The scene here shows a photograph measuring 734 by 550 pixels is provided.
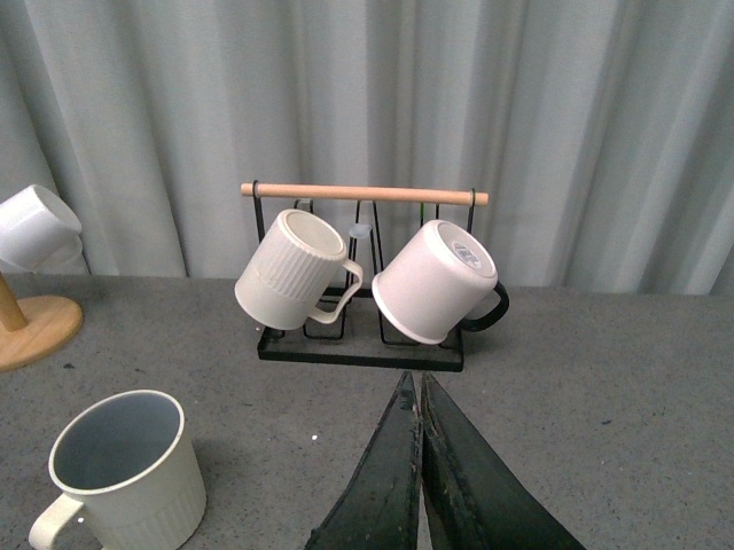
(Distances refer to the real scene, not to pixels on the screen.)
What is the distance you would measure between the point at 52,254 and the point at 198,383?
219 millimetres

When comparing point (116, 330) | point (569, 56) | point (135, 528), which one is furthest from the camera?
point (116, 330)

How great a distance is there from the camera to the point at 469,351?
52.1 cm

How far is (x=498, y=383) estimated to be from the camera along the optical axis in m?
0.478

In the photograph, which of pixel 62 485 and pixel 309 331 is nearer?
pixel 62 485

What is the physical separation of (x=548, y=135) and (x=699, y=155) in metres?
0.187

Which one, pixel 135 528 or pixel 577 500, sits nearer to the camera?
pixel 135 528

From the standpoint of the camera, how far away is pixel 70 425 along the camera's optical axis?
0.302 metres

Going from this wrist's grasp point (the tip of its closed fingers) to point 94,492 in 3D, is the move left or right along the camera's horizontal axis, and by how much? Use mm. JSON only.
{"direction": "left", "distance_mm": 168}

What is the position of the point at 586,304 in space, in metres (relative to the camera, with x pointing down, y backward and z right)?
(0.032, -0.609, 0.293)

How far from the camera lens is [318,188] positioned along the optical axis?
0.474 m

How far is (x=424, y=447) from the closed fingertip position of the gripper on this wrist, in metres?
0.021

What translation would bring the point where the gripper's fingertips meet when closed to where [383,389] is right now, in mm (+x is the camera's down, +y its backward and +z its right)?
(89, -370, 8)

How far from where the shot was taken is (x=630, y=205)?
0.592 meters

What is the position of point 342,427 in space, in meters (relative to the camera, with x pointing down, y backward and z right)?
(0.138, -0.427, -0.024)

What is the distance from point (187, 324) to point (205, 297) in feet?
0.198

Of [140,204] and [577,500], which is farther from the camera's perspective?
[140,204]

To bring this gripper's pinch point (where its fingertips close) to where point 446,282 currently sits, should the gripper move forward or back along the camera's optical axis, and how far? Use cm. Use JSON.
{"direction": "forward", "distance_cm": 30.2}

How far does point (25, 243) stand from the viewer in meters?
0.465

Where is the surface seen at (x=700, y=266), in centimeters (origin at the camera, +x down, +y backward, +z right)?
(-1.9, -61.2, 45.0)

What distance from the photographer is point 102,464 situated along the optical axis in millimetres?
320

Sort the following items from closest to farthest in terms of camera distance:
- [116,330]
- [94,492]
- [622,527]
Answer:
[94,492]
[622,527]
[116,330]

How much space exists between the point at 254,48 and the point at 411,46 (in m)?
0.177

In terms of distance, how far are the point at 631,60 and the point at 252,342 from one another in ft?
1.784

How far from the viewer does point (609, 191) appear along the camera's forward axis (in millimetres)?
607

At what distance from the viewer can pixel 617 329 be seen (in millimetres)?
560

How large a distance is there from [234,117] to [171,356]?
281 mm
